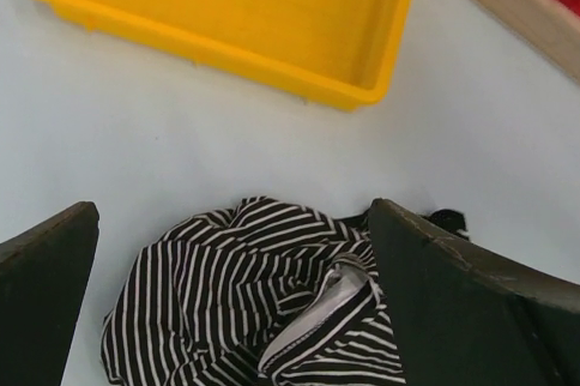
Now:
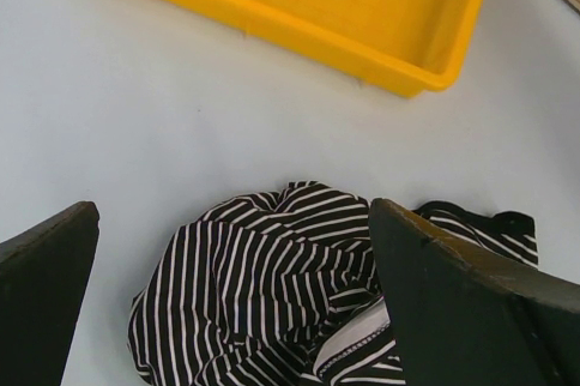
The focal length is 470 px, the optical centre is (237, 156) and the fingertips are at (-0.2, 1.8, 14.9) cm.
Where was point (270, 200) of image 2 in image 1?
[225, 217]
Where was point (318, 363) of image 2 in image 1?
[262, 361]
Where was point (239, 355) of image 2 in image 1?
[204, 361]
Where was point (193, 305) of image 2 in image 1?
[158, 319]
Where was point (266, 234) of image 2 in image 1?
[221, 248]
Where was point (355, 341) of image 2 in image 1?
[294, 339]
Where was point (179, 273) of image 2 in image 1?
[144, 291]
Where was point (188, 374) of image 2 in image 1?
[156, 383]
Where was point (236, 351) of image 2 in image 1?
[201, 358]
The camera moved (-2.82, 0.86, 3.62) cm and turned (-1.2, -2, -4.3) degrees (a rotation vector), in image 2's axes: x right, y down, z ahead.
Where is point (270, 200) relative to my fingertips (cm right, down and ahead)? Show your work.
In image 1: (225, 217)
Lens distortion: small
With the camera's turn undone = (225, 217) rotated by (1.2, 2, 4.3) degrees = (237, 207)
Shift in x = 237 - 270 = -33 px
Pixels from centre = 237 - 237 = 0 px
Depth = (focal length * move right - pixels from centre * move ahead) / shift = (470 * (-2.82) - 0 * 3.62) / (-33) = (-1325.4 - 0) / (-33) = -1325.4 / (-33) = 40.2 cm
Right of the camera = (x - centre x) * depth / focal length = (270 - 237) * 40.2 / 470 = 2.8 cm
Down from the camera = (y - centre y) * depth / focal length = (200 - 156) * 40.2 / 470 = 3.8 cm
From the fingertips = (right, down, depth) - fingertips = (2.8, 3.8, 40.2) - (-0.2, 1.8, 14.9) = (3.0, 2.0, 25.3) cm
Would closing now pinch that exact spot? no
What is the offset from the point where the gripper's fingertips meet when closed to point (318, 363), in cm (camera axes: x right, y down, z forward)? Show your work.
In image 1: (262, 361)
Lens distortion: small
With the camera's turn undone = (262, 361) rotated by (1.2, 2, 4.3) degrees = (263, 352)
Shift in x = 263 - 318 = -55 px
Pixels from centre = 263 - 237 = 26 px
Depth = (focal length * move right - pixels from centre * move ahead) / shift = (470 * (-2.82) - 26 * 3.62) / (-55) = (-1325.4 - 94.12) / (-55) = -1419.52 / (-55) = 25.8 cm
Right of the camera = (x - centre x) * depth / focal length = (318 - 237) * 25.8 / 470 = 4.4 cm
Down from the camera = (y - centre y) * depth / focal length = (363 - 156) * 25.8 / 470 = 11.4 cm
From the fingertips = (right, down, depth) - fingertips = (4.4, 11.4, 25.8) - (-0.2, 1.8, 14.9) = (4.6, 9.6, 10.9) cm
Would closing now pinch that exact spot? no
